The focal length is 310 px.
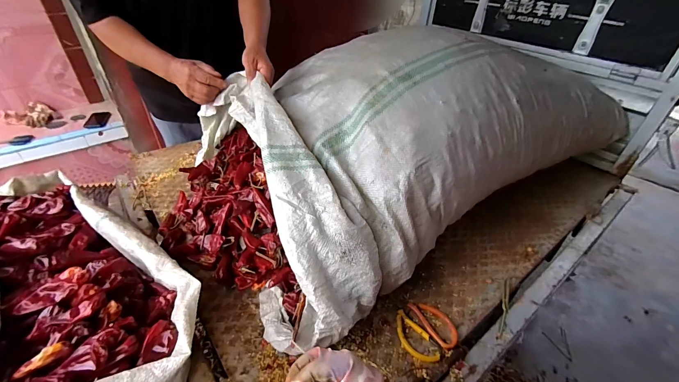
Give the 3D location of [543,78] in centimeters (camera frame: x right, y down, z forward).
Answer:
(47.9, -26.3, 72.4)

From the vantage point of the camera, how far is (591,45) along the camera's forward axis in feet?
2.638

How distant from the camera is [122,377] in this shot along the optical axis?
1.079 feet

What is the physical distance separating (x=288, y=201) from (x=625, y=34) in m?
0.902

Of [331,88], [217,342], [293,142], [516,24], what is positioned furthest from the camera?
[516,24]

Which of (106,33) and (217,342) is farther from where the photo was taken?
(106,33)

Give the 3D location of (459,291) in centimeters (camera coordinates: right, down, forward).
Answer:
(23.4, 19.5, 60.1)

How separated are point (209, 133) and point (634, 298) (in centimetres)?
153.2

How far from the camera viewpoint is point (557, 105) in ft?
2.297

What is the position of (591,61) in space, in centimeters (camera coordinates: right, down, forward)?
(66.8, -34.4, 81.8)

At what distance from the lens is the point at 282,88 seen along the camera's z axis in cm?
75.4

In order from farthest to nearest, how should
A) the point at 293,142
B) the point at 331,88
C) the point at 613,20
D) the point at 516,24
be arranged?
the point at 516,24 → the point at 613,20 → the point at 331,88 → the point at 293,142

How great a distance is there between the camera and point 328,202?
517 millimetres

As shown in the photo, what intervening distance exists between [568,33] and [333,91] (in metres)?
0.690

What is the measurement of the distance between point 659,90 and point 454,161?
1.943ft

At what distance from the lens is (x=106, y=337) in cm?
38.3

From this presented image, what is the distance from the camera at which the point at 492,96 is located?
622mm

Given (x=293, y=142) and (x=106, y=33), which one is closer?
(x=293, y=142)

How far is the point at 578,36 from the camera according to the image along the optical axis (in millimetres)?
819

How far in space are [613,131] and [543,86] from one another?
0.851 ft

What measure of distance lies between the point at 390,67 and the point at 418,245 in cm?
35.5

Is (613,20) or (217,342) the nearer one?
(217,342)

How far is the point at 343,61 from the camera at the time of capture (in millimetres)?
691
